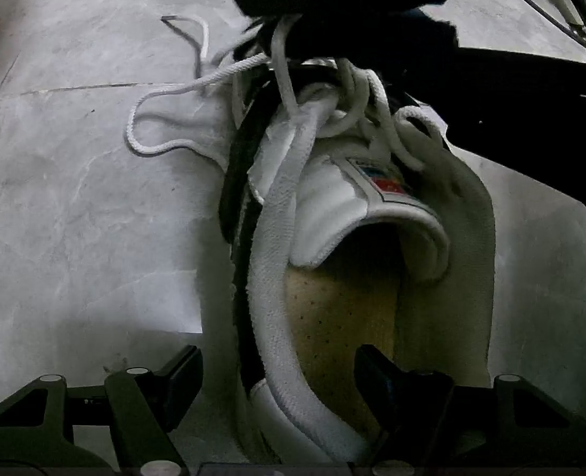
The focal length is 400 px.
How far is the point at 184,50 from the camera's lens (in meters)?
0.238

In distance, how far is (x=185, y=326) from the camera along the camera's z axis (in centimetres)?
19.3

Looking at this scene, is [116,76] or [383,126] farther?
[116,76]

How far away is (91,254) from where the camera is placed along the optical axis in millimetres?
188

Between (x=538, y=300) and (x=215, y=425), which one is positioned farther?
(x=538, y=300)

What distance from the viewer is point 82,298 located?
0.593 ft

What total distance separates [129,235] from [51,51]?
0.487 ft

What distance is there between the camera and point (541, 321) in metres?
0.267

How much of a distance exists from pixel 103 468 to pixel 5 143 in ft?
0.709

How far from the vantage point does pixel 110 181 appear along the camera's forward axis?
0.660 ft

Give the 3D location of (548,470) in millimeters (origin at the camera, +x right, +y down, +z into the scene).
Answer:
(45, 40, 49)

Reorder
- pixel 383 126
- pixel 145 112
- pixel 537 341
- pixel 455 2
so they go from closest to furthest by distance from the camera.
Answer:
pixel 383 126 → pixel 145 112 → pixel 537 341 → pixel 455 2

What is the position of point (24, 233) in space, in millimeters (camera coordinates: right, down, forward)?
(-145, -4, 179)

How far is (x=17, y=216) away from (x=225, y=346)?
0.136 m

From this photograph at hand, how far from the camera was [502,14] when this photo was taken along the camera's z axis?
38.9cm

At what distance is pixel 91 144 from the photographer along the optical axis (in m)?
0.204

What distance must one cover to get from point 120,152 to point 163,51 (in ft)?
0.265

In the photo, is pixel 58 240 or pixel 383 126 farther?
pixel 58 240

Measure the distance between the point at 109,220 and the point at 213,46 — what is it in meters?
0.139

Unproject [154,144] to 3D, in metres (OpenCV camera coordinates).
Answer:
(-0.079, -0.055, 0.215)

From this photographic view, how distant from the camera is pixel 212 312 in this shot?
0.654 feet

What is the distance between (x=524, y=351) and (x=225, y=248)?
230 millimetres

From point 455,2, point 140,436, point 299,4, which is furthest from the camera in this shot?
point 455,2
